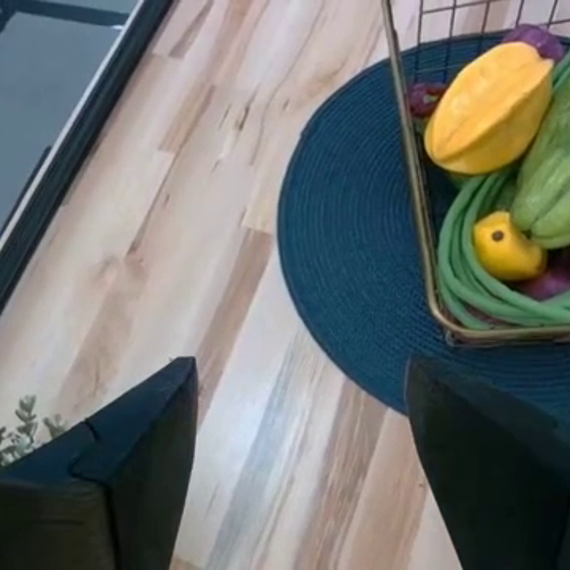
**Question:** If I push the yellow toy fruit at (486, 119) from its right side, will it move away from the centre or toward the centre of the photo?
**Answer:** toward the centre

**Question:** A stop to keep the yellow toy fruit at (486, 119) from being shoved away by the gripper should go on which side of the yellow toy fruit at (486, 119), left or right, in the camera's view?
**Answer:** right

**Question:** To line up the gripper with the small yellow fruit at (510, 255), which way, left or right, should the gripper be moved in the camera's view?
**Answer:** right

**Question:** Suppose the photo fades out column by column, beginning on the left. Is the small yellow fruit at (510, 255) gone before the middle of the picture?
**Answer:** no

